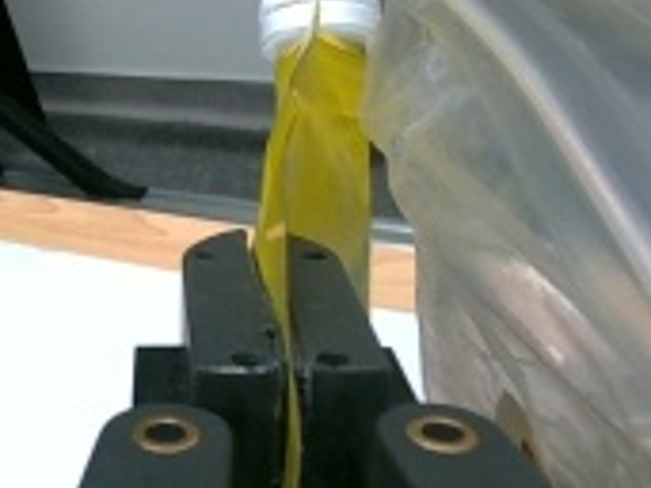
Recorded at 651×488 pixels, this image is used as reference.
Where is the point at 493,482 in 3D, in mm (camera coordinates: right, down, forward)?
(13, 18, 67)

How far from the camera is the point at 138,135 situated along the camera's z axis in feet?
5.36

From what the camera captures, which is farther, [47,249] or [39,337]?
[47,249]

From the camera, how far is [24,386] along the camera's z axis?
1.285 ft

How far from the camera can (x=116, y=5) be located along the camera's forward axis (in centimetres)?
152.8

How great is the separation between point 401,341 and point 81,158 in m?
1.19

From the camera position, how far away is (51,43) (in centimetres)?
163.4

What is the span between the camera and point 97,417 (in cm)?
37.6

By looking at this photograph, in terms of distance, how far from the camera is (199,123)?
162.7 centimetres

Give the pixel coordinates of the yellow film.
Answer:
(302, 223)

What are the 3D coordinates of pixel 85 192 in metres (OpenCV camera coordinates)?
(-0.444, -0.095, 1.480)

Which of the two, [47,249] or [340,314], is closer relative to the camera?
[340,314]

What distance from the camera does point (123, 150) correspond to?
1.60 metres

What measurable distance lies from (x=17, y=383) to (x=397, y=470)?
36.7cm

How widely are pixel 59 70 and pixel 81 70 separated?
0.186 feet

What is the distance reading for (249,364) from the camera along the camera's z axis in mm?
83

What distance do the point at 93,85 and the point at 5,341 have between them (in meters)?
1.35
